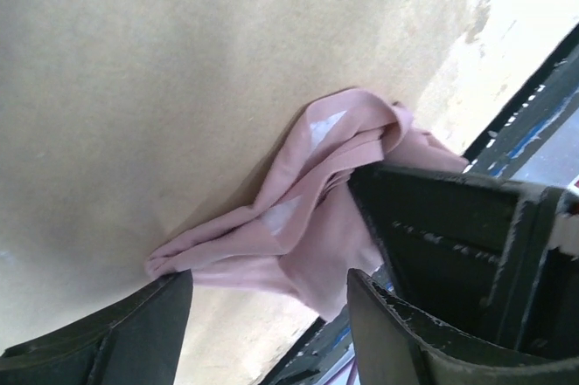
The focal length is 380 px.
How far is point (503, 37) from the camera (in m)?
0.18
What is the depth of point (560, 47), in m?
0.24
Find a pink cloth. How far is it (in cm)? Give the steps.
Location: (282, 246)
Edge pixels: (240, 288), (400, 106)
Span in pixels = √((400 − 240)² + (288 − 106)²) = 242 px
Physical span ≈ 10.3 cm
Distance from the camera = focal length × physical span ÷ span in pixels = 380 × 10.3 ÷ 242 = 16.2 cm
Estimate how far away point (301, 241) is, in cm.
16.4
